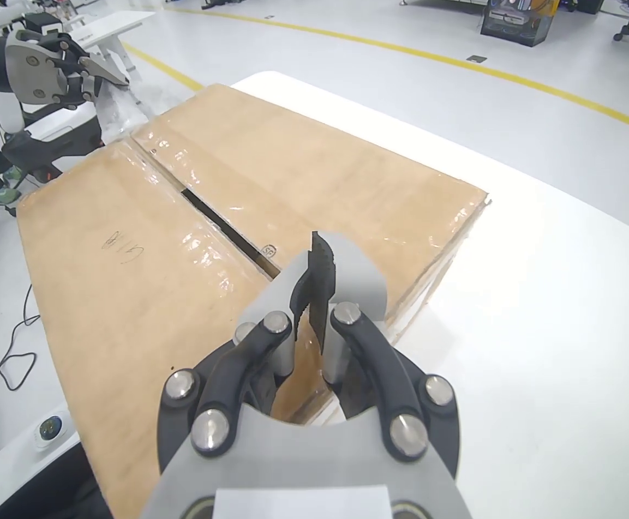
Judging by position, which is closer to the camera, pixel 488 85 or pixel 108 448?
pixel 108 448

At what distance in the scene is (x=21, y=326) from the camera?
110.6 centimetres

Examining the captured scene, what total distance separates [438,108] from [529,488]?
1.826 meters

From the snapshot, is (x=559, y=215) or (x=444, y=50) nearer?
(x=559, y=215)

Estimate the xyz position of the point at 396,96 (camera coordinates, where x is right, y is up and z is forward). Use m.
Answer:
(0.528, 1.071, 1.670)

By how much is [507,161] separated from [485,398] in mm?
1392

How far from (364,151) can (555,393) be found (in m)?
0.278

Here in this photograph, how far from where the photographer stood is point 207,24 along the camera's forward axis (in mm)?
3356

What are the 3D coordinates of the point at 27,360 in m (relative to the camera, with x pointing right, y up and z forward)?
(-1.205, -0.424, 1.016)

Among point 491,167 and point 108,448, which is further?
point 491,167

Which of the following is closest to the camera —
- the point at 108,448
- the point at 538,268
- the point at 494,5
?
the point at 108,448

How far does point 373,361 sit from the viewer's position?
0.239 feet

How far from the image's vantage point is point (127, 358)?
130 mm

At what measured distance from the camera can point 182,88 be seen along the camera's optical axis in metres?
2.283

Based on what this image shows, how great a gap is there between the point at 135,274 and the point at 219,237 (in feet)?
0.180

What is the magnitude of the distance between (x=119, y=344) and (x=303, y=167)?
0.521 feet

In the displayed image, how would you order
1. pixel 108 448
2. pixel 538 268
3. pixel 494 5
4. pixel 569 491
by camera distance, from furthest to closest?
pixel 494 5
pixel 538 268
pixel 569 491
pixel 108 448

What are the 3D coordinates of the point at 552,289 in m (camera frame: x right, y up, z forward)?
(0.262, -0.034, 0.275)

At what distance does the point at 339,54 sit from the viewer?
84.78 inches

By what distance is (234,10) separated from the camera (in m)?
3.549

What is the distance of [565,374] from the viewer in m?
0.232

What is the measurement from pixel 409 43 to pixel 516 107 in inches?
47.21

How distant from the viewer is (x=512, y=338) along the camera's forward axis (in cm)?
25.8
